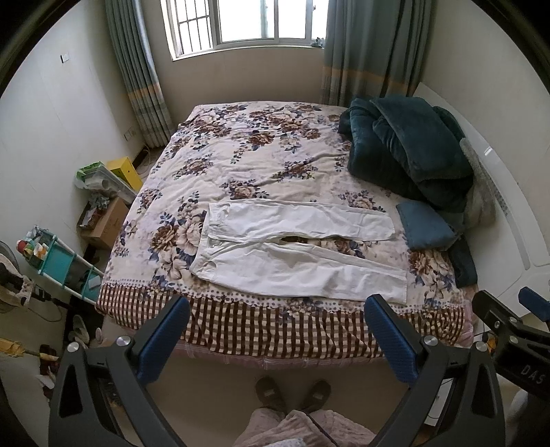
Let me know the depth of the point at (186, 213).
0.99 meters
Depth check: is the point at (281, 152) in front of the point at (337, 102) from the camera's point of view? Write 1 for yes and 0 for no.
1
Give me the range from the camera to the folded blue cloth at (424, 225). It may not be in the frame, in which case answer "skip".
0.91 meters
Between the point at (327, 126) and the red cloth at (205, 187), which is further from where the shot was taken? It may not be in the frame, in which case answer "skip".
skip
